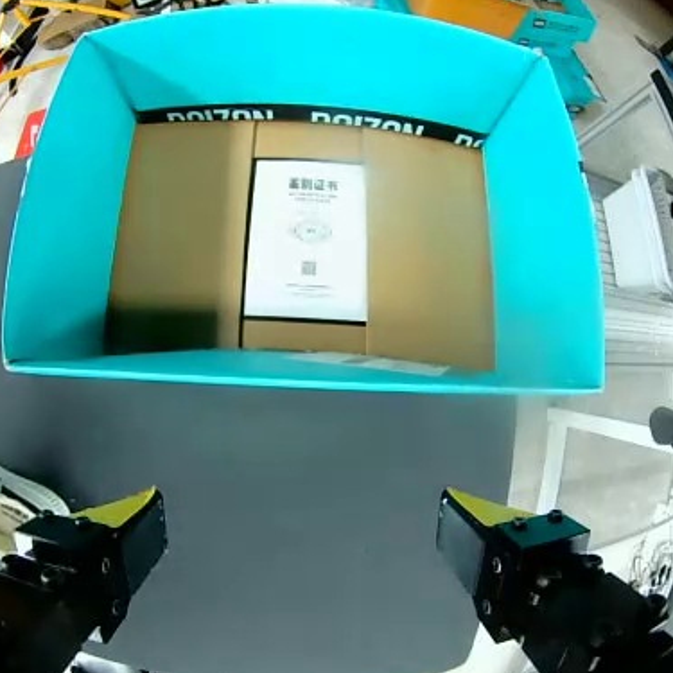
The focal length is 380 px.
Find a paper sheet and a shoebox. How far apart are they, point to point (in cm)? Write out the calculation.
Paper sheet: at (307, 235), depth ≈ 34.6 cm
Shoebox: at (528, 209), depth ≈ 27.4 cm
Offset in the image plane ≈ 19.6 cm
Depth offset = 34.6 − 27.4 = 7.2 cm
Distance = √(offset in the image plane² + depth offset²) = √(19.6² + 7.2²) = 20.9 cm
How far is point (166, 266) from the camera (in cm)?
34.3
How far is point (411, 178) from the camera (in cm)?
34.5
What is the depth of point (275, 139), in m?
0.342
